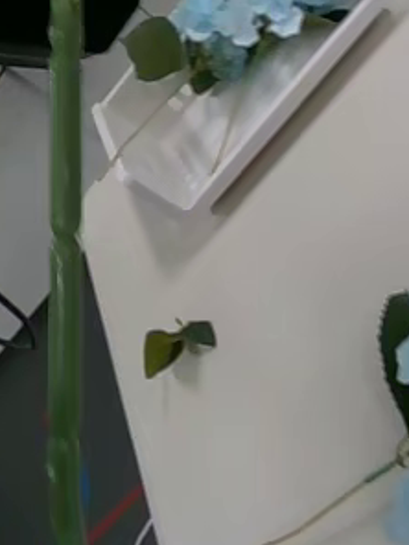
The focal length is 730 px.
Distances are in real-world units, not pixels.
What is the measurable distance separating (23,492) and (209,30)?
78.01 inches

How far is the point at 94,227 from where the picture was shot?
110.8cm

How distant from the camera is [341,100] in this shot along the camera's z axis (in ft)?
2.559

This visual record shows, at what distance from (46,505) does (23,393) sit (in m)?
0.588

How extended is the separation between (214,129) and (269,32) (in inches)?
5.61

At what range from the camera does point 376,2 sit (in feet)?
2.492

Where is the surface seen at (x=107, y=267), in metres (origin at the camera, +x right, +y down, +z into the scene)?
(-0.136, -0.008, 1.009)

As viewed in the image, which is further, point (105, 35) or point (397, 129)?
point (397, 129)

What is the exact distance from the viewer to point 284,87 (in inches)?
33.95

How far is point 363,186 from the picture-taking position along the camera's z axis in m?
0.686

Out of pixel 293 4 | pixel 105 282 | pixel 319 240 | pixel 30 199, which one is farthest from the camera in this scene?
pixel 30 199

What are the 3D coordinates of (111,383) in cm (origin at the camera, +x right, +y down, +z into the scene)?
(-30.1, 35.4, 235.4)

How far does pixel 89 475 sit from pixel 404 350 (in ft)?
6.283

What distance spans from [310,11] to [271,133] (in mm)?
161

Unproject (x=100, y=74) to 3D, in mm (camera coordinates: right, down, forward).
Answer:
(-363, -693, 2464)

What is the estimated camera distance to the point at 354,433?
56.6 centimetres

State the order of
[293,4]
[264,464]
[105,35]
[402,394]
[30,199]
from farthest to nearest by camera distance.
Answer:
[30,199]
[293,4]
[264,464]
[402,394]
[105,35]

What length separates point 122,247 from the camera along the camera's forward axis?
100.5 cm

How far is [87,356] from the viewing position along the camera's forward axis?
2.559 meters

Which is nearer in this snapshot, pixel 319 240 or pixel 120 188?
pixel 319 240

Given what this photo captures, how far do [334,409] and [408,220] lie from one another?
0.561ft

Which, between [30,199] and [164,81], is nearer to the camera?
[164,81]

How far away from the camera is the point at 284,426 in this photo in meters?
0.623
